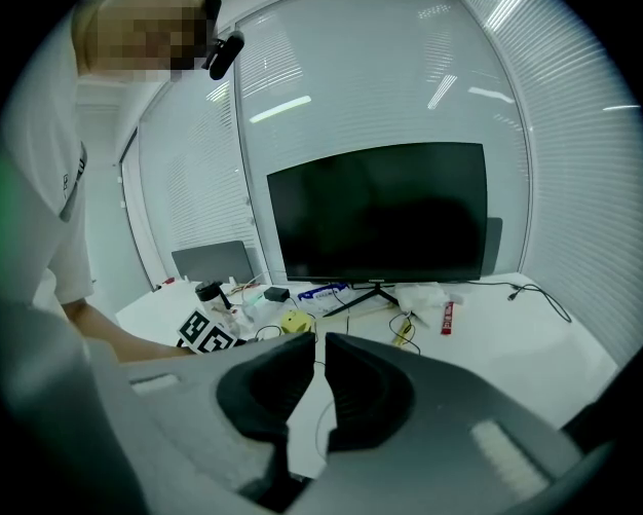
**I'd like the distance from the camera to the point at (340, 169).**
It's about 14.6 in away.

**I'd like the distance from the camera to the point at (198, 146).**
It's about 24.2 in away.

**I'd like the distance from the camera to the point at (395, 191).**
It's about 13.7 in away.

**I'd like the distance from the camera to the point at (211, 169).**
It's about 25.3 in away.

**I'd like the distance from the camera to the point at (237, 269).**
It's about 30.4 in away.

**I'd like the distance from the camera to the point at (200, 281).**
It's about 36.5 in away.

